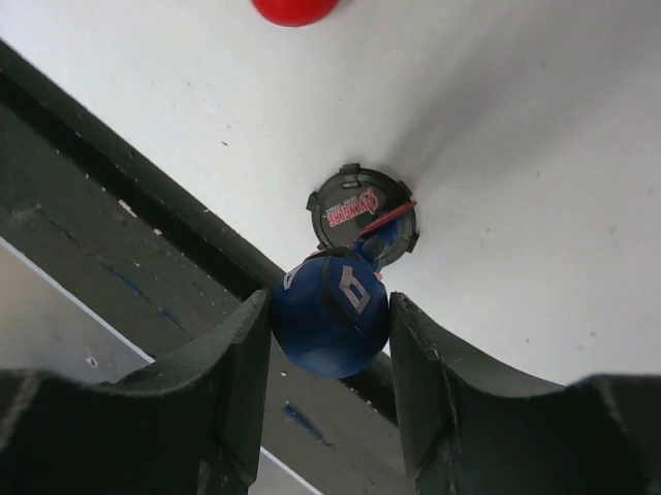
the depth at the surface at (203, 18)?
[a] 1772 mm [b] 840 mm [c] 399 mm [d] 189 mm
d
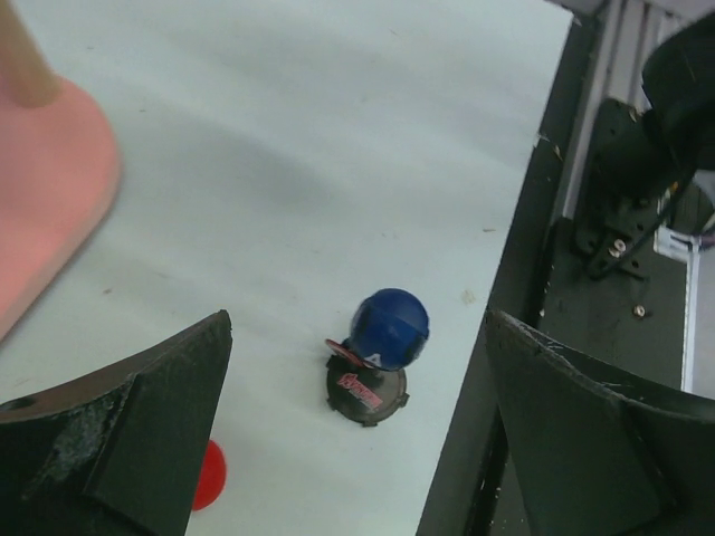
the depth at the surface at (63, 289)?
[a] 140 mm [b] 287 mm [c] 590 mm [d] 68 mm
b
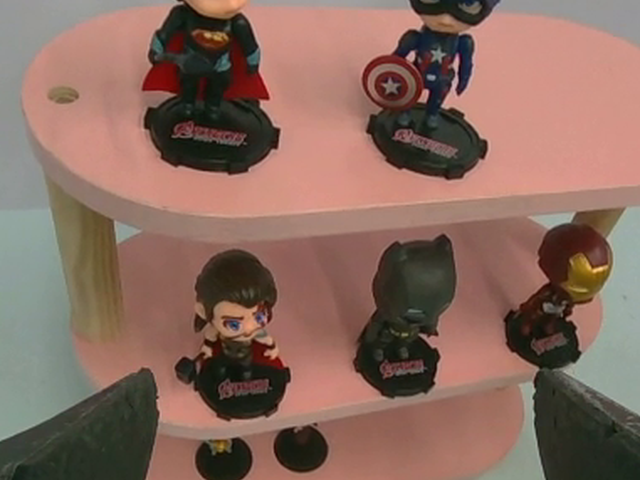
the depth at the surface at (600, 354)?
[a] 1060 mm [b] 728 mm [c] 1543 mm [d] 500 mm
b
